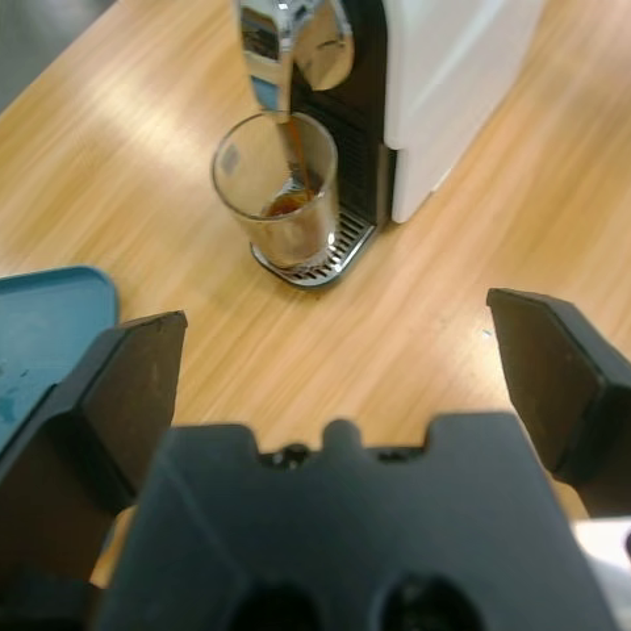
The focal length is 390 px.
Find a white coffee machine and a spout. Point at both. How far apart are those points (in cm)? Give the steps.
White coffee machine: at (401, 78), depth ≈ 17.5 cm
Spout: at (308, 33), depth ≈ 16.3 cm
Difference in the image plane ≈ 4.3 cm
Depth difference = 17.5 - 16.3 = 1.2 cm
Straight-line distance = sqrt(difference in the image plane^2 + depth difference^2) = sqrt(4.3^2 + 1.2^2) = 4.5 cm
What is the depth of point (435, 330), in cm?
30.3
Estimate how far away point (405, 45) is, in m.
0.162
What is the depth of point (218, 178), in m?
0.231
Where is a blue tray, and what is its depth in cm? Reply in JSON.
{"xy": [7, 338], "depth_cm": 33.0}
